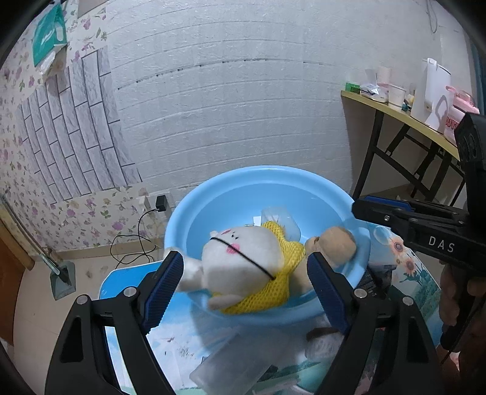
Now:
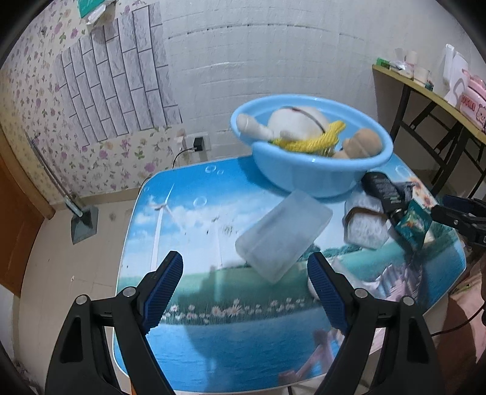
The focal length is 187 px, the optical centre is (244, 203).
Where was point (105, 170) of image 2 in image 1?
[75, 228]
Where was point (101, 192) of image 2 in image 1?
[75, 248]
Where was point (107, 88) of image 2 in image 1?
[64, 146]
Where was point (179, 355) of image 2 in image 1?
out of view
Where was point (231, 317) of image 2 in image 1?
out of view
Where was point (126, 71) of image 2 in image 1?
[80, 127]
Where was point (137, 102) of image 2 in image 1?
[94, 161]
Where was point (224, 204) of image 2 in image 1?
[177, 321]
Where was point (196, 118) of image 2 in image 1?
[155, 176]
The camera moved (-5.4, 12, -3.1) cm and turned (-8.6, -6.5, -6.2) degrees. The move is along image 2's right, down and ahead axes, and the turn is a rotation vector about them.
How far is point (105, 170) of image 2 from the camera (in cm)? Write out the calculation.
In image 1: (75, 228)
Lens distortion: too large to triangulate
Depth ≈ 88.9 cm
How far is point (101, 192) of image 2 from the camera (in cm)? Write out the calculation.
In image 1: (75, 248)
Lens distortion: too large to triangulate
Depth ≈ 101.8 cm
